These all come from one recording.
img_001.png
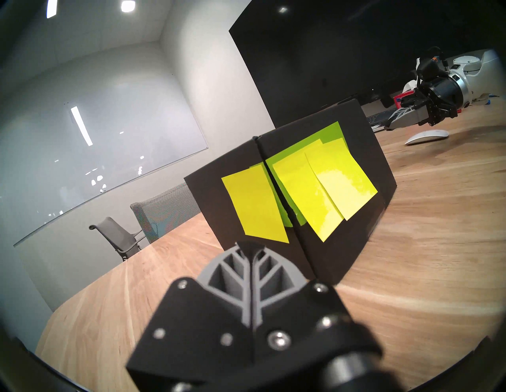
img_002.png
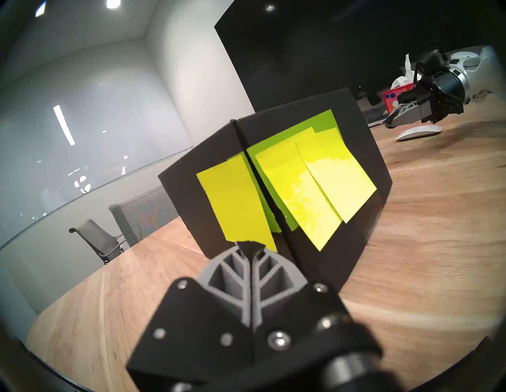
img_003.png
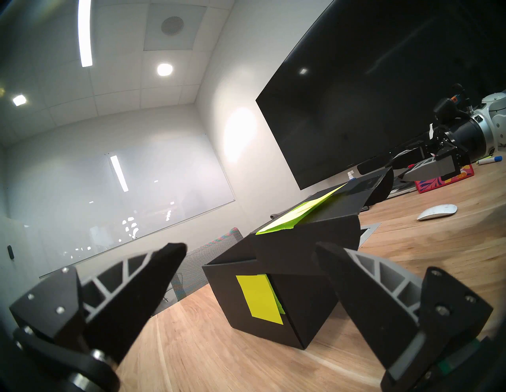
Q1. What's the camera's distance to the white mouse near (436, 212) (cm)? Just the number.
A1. 41.8

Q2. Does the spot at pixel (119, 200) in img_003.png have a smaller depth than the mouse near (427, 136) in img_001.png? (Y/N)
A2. N

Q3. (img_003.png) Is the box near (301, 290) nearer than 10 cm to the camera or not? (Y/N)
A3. N

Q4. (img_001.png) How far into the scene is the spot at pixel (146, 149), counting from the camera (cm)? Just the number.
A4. 230.9

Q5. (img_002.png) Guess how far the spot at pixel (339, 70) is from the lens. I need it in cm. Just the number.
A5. 98.1

